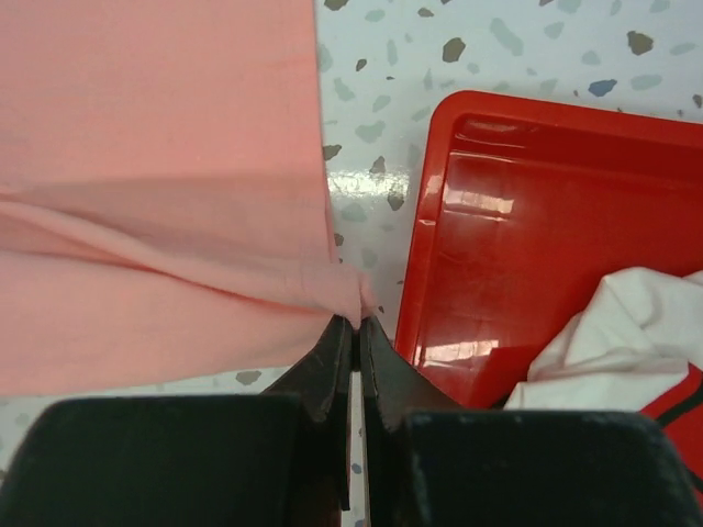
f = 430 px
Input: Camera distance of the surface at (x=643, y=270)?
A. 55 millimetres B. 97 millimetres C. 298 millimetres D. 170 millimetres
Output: C
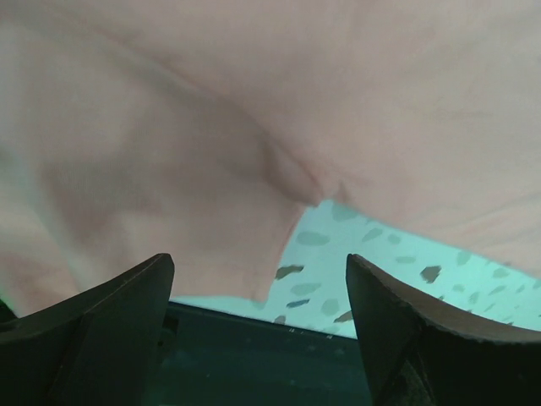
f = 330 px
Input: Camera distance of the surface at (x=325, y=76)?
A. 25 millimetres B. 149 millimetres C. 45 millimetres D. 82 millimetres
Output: B
